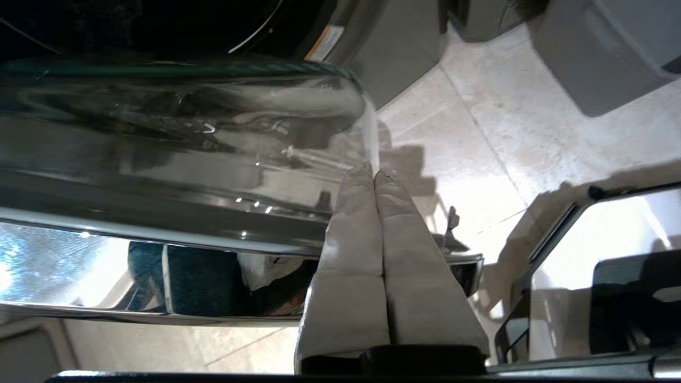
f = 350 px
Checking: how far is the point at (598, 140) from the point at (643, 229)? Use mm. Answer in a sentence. A straight line from the point at (598, 140) to the point at (643, 229) would be 300 mm long.
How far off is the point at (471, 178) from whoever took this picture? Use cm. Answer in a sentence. The camera is separated from the point at (471, 178) by 81.7 cm.
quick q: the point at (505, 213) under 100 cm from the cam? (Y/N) Y.
